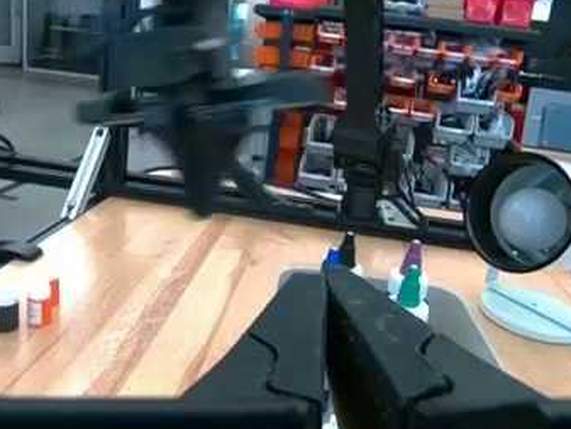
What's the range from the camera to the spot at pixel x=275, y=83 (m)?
0.344m
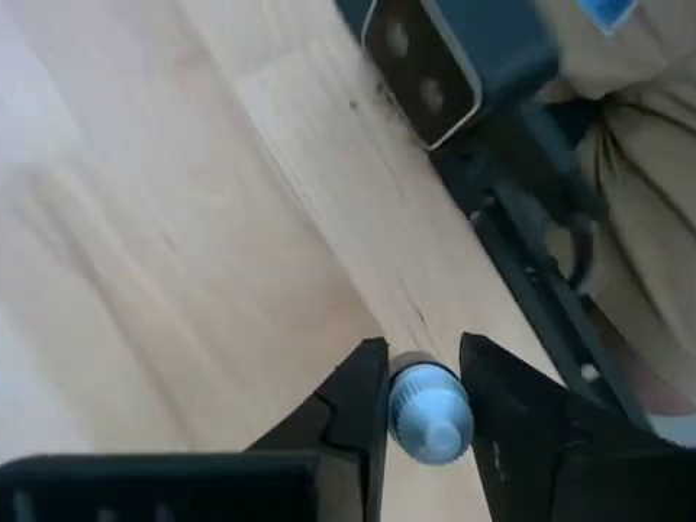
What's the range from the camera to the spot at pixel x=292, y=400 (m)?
0.147m
